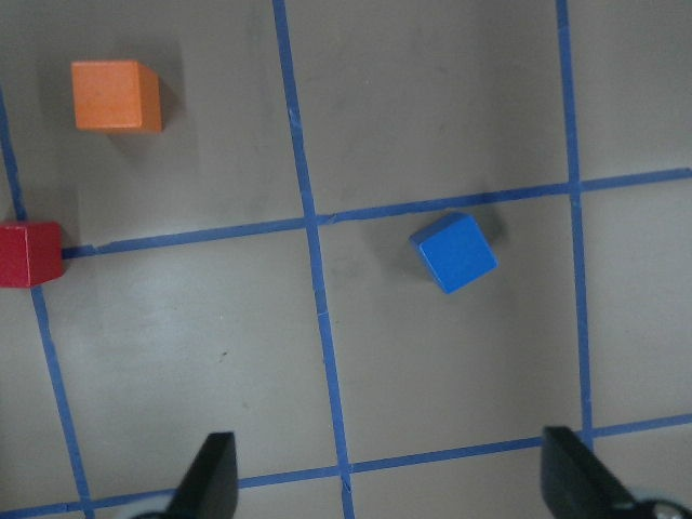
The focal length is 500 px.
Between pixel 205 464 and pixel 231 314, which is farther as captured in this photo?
pixel 231 314

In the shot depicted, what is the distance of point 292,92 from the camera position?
42.5 cm

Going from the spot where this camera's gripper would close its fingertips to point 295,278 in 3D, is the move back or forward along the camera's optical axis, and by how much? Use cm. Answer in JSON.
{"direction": "forward", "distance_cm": 28.9}

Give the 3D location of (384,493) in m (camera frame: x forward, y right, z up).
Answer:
(0.484, 0.035, -0.226)

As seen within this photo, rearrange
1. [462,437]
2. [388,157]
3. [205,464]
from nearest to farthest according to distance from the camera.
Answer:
1. [205,464]
2. [388,157]
3. [462,437]

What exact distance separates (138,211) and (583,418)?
17.85 inches

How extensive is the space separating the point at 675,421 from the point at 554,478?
44.9 centimetres

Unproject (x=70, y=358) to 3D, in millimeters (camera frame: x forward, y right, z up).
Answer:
(449, -248, -89)

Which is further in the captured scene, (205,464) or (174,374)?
(174,374)

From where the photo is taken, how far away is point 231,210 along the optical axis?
17.21 inches

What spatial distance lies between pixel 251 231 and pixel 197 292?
0.239 ft

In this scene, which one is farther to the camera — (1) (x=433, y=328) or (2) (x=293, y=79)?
(1) (x=433, y=328)

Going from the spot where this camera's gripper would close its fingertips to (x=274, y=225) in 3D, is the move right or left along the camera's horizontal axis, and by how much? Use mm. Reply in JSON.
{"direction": "left", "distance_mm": 77}

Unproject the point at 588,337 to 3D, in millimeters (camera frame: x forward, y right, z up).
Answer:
(471, 225, -73)

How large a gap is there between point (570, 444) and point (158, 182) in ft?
1.276

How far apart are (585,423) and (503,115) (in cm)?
30.2

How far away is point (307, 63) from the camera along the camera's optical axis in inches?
16.62

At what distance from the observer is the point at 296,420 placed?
1.537 ft

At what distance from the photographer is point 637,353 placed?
0.475m

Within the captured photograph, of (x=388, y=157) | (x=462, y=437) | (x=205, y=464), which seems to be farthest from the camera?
(x=462, y=437)

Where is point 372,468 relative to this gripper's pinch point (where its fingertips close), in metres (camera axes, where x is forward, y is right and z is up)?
(0.320, 0.011, -0.142)

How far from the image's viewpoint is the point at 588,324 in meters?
0.469

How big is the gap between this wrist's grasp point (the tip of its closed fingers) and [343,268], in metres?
0.294

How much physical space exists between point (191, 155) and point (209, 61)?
79mm

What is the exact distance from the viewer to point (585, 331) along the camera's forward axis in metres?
0.470

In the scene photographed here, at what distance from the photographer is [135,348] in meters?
0.451

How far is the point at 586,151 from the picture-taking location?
1.460 feet
